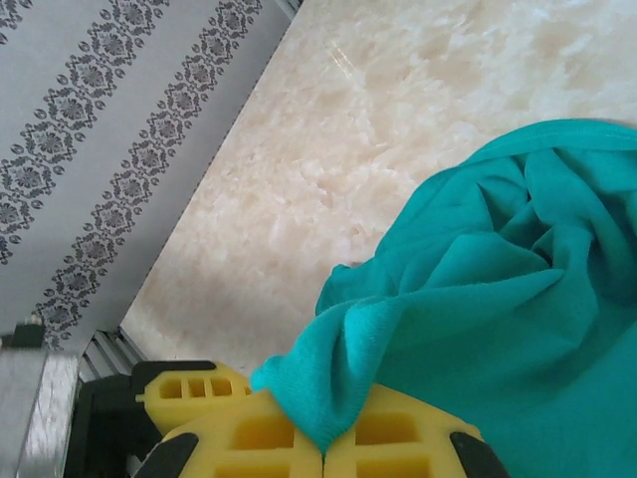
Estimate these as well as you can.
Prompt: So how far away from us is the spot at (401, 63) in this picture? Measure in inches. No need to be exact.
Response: I'd say 19 inches.

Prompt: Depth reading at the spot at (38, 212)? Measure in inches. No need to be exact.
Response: It's 23 inches away.

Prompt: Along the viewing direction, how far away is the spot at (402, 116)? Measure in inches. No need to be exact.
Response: The depth is 17 inches.

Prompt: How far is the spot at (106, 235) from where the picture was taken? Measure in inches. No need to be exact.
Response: Depth: 26 inches.

